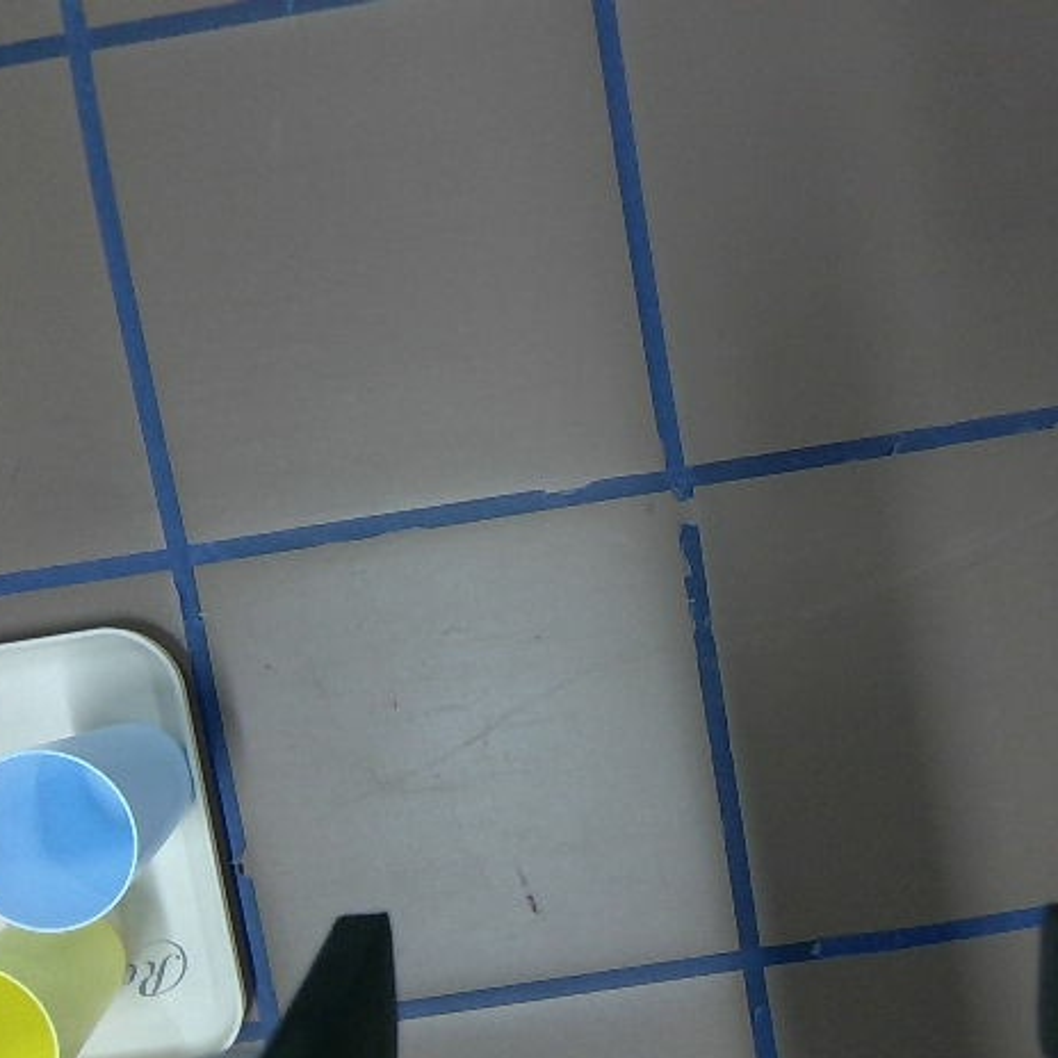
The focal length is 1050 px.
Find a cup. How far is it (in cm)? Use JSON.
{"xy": [62, 819], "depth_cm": 45.8}
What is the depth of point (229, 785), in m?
0.510
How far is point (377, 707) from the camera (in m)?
0.506
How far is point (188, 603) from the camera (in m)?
0.500
